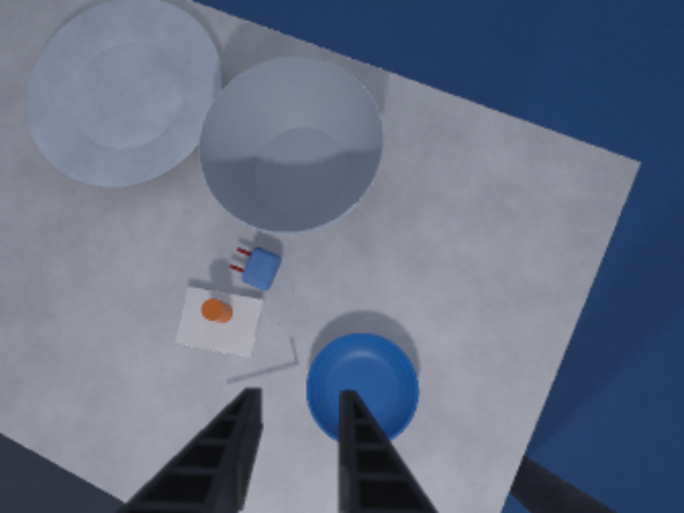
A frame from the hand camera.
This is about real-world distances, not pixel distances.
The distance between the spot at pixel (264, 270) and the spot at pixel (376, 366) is 5.8 inches.
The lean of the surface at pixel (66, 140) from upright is 77°.
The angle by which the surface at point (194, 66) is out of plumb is 77°.
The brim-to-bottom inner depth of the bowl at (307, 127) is 2.8 inches.
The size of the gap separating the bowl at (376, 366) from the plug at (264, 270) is 3.3 inches.
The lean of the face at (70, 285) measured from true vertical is 90°.
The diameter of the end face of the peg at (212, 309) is 0.9 inches.
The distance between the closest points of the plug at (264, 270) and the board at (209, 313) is 0.3 inches.
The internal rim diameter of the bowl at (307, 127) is 6.7 inches.
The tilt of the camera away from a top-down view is 13°.
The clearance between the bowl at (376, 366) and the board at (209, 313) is 2.5 inches.
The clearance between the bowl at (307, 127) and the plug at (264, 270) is 1.1 inches.
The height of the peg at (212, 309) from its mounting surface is 1.3 inches.
